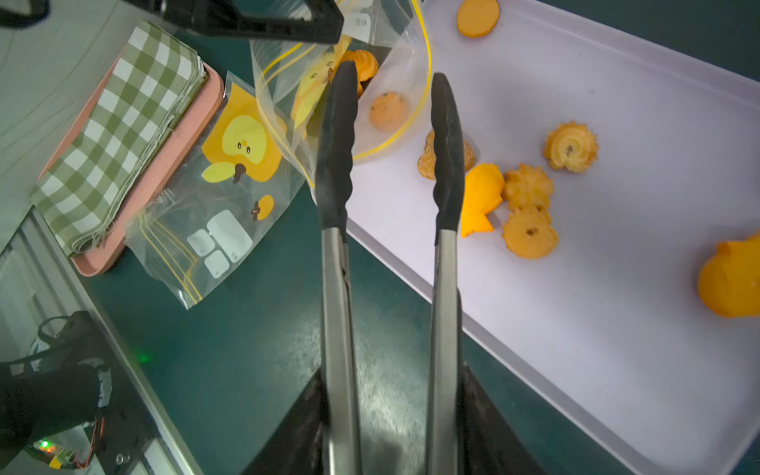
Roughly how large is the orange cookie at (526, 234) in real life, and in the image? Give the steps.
Actual size ≈ 3.8 cm
Edges: (506, 243), (550, 224)
Size in pixels = √((550 - 506)² + (243 - 224)²) = 48 px
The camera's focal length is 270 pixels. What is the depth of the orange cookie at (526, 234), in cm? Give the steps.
Distance from the camera = focal length × actual size / size in pixels = 270 × 3.8 / 48 = 21.4 cm
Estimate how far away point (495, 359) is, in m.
0.223
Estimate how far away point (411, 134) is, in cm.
27.5
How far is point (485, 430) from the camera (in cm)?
6.3
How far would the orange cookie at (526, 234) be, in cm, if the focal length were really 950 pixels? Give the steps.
Distance from the camera = focal length × actual size / size in pixels = 950 × 3.8 / 48 = 75.2 cm
